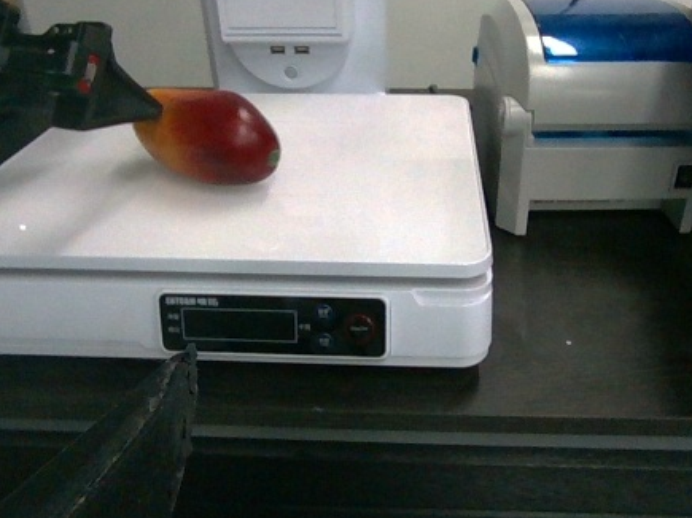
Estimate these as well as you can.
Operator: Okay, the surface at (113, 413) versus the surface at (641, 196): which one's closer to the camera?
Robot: surface at (113, 413)
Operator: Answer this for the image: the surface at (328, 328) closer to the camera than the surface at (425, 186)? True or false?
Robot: True
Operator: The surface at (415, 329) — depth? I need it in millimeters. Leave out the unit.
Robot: 374
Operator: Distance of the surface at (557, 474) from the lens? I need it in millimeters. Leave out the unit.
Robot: 398
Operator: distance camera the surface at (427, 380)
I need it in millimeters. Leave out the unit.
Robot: 403
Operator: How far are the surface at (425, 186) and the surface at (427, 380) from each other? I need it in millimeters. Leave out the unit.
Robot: 130
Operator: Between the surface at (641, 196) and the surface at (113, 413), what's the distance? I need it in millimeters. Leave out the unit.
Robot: 510
